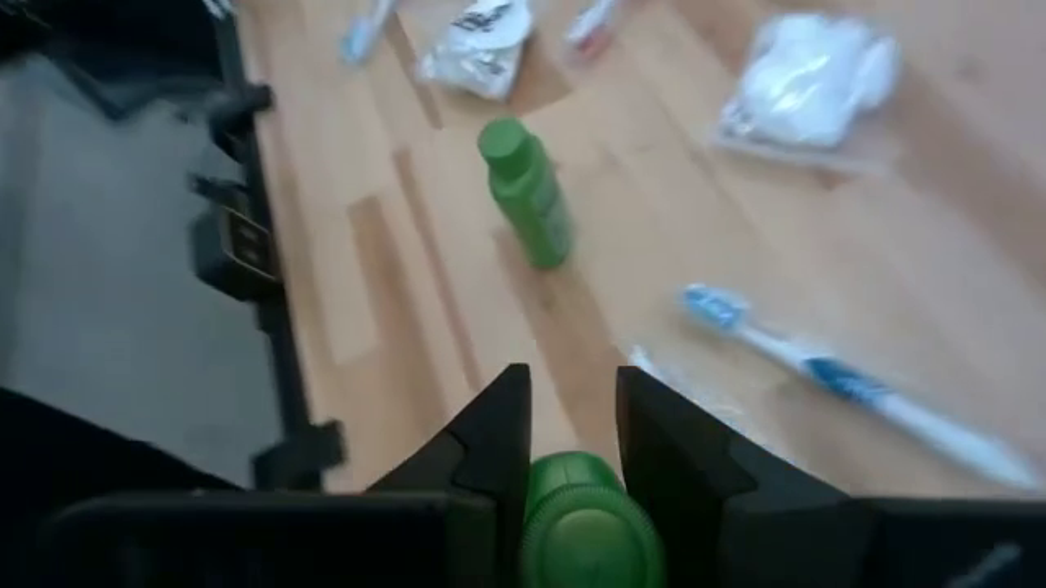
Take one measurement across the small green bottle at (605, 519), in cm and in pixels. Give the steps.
Real span ≈ 1.8 cm
Edge pixels: (525, 519), (651, 519)
Span in pixels = 651 - 525 = 126 px
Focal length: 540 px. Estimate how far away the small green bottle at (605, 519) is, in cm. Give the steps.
Depth = focal length · real span / span in pixels = 540 · 1.8 / 126 = 7.7 cm
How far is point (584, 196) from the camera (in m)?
0.328
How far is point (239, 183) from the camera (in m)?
0.410
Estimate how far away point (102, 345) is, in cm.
145.9
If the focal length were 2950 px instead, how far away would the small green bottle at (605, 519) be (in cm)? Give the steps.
Depth = focal length · real span / span in pixels = 2950 · 1.8 / 126 = 42.1 cm
